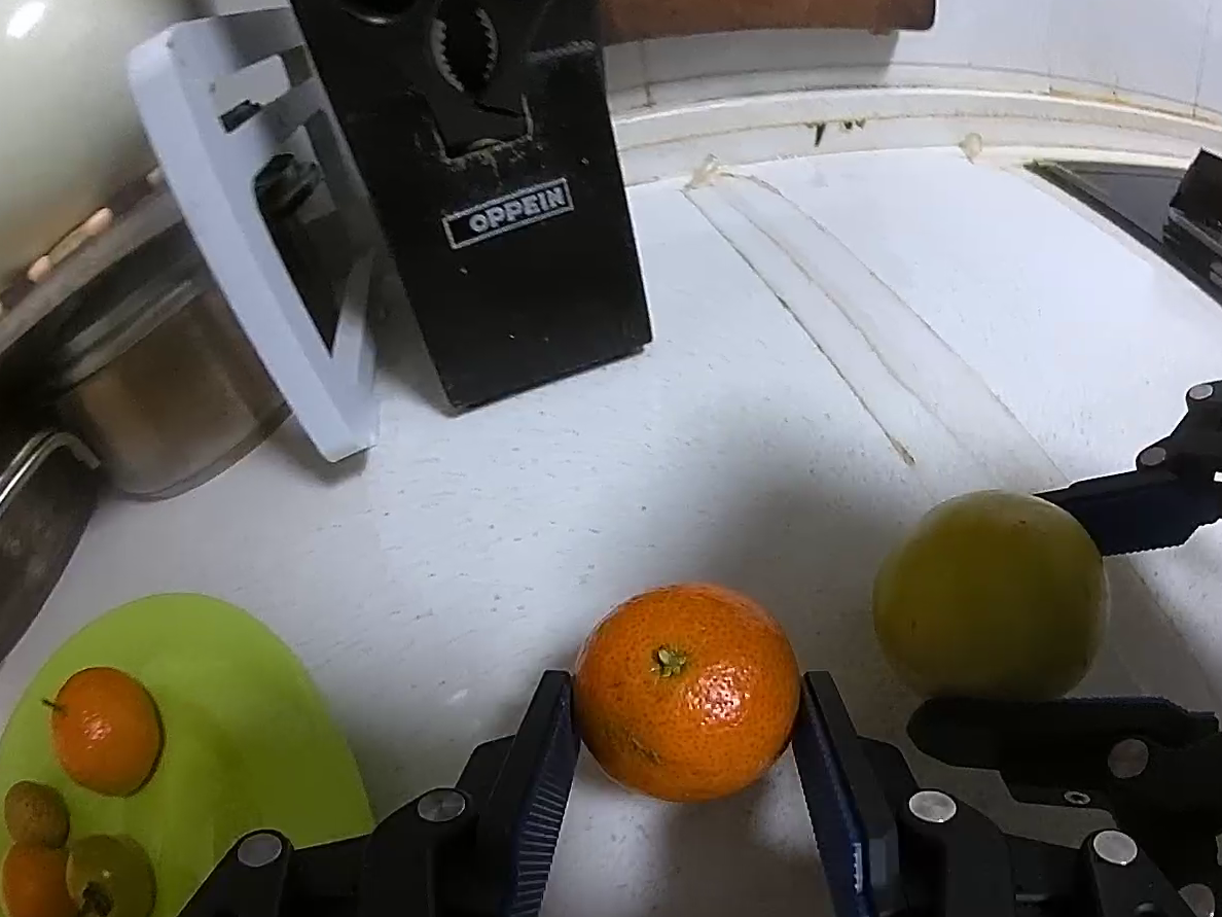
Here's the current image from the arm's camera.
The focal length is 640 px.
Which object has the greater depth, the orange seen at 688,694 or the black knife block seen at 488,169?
The black knife block
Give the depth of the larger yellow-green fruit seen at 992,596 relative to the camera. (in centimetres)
10.2 cm
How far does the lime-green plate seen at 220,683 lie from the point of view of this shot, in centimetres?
14.4 cm
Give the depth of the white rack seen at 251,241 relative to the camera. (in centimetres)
13.0 cm
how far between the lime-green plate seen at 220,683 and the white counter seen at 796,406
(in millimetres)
204 mm
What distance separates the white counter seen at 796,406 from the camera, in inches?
8.3 in
